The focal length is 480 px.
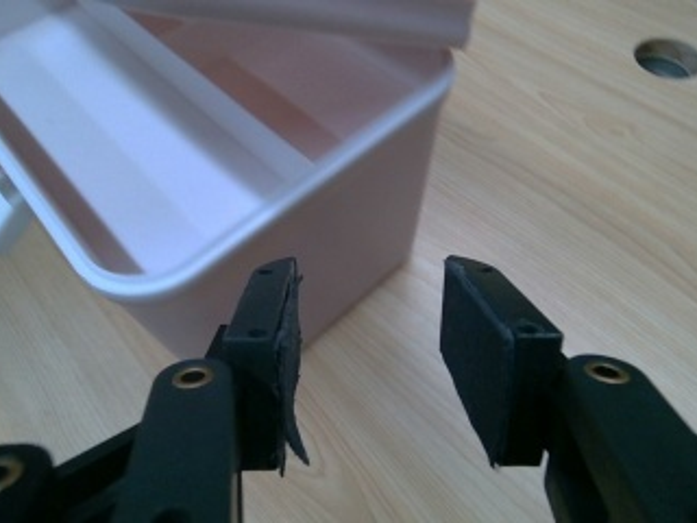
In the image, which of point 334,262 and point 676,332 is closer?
point 334,262

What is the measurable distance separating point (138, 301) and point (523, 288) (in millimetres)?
216

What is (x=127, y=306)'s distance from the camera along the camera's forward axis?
14.6 cm

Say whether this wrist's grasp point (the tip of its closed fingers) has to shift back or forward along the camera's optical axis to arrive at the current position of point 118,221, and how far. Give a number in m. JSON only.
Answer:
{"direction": "forward", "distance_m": 0.066}

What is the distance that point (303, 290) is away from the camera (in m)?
0.208

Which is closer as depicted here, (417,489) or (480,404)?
(480,404)

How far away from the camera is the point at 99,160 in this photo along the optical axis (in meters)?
0.197

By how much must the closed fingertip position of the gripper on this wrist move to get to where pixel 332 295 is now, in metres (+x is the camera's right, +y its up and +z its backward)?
(-0.013, -0.010, -0.123)

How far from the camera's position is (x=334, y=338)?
0.866ft

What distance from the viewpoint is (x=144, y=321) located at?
155 millimetres

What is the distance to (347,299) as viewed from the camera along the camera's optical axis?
0.258 m

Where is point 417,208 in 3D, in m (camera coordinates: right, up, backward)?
(0.035, 0.027, -0.242)

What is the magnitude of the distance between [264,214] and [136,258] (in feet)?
0.187

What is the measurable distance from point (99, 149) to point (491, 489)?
0.235 m

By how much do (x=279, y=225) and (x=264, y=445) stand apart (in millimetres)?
89

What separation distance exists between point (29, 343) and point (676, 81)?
18.81 inches

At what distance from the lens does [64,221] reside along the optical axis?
0.481ft

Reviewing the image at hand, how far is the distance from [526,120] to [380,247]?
0.181 meters

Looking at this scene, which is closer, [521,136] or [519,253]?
[519,253]

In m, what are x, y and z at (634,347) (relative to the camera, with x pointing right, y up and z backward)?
(0.154, -0.046, -0.258)

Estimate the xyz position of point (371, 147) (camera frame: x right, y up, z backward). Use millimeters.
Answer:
(8, 39, -161)

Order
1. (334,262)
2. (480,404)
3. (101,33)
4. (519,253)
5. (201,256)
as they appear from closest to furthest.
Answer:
(480,404) < (201,256) < (334,262) < (101,33) < (519,253)

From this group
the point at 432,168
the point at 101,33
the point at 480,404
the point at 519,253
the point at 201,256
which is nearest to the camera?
the point at 480,404

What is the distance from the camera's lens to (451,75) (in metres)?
0.176

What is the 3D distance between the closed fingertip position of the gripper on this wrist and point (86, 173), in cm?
14.6

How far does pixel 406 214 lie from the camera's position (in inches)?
9.34

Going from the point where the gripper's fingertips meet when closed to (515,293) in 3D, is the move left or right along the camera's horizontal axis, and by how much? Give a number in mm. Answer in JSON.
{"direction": "right", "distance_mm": 24}
